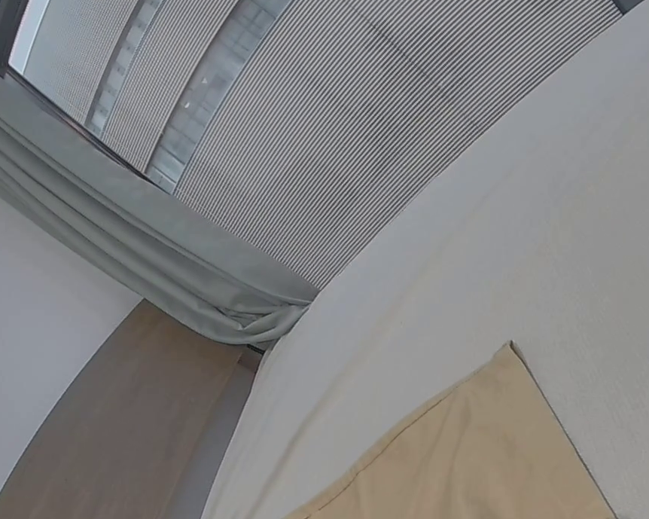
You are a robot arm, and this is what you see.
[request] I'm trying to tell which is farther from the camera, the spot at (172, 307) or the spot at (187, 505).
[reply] the spot at (172, 307)
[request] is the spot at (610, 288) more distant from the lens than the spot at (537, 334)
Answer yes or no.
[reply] no
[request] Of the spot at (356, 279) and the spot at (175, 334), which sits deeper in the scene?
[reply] the spot at (175, 334)
